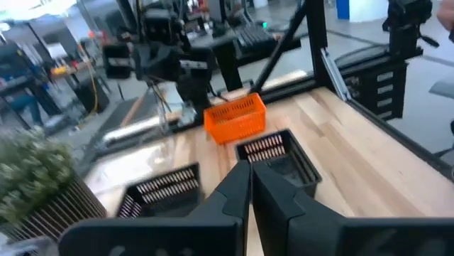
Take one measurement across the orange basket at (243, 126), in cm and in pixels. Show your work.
Physical size ≈ 15.0 cm
Edges: (205, 130), (265, 110)
Apparent size = √((265 - 205)² + (130 - 110)²) = 63 px
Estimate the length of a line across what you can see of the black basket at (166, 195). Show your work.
Physical size ≈ 15.7 cm
Edges: (116, 214), (200, 186)
Apparent size = √((200 - 116)² + (214 - 186)²) = 89 px
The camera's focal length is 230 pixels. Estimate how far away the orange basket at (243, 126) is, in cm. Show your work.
Distance = focal length · physical size / apparent size = 230 · 15.0 / 63 = 54.8 cm
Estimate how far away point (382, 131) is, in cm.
44.1
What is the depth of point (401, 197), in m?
0.324
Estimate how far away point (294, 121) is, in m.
0.560
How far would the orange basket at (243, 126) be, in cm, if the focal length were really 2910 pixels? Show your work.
Distance = focal length · physical size / apparent size = 2910 · 15.0 / 63 = 692.9 cm
